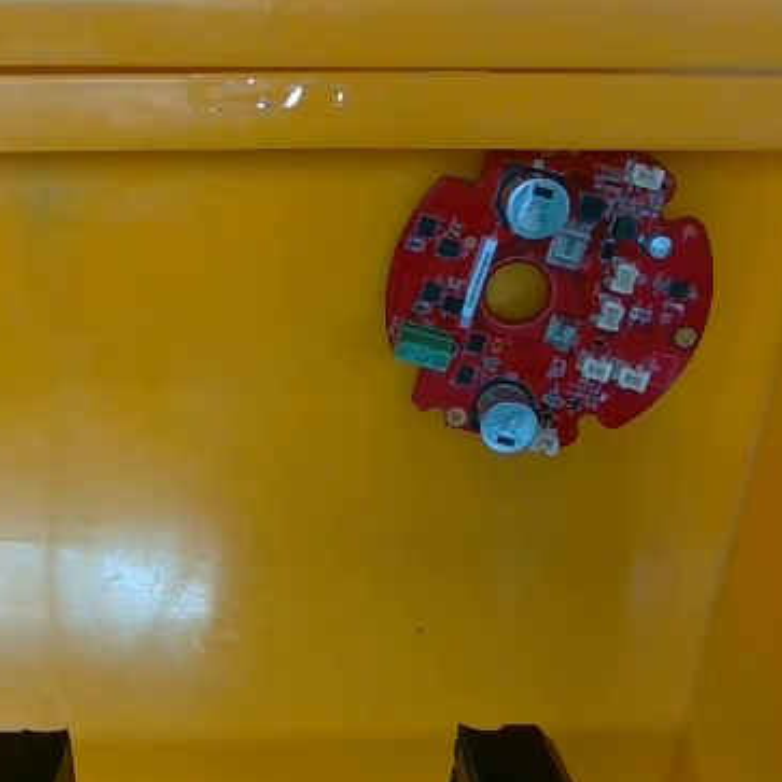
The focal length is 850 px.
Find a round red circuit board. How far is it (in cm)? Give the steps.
Position in the image: (623, 306)
Opposite edges: (386, 302), (709, 302)
Size in pixels = 709 − 386 = 323 px
Real size ≈ 9.2 cm
Depth = focal length × real size ÷ size in pixels = 850 × 9.2 ÷ 323 = 24.2 cm
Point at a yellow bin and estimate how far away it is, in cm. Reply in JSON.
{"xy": [102, 126], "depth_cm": 17.0}
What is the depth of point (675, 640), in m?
0.304
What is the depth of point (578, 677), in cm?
31.0
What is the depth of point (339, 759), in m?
0.323
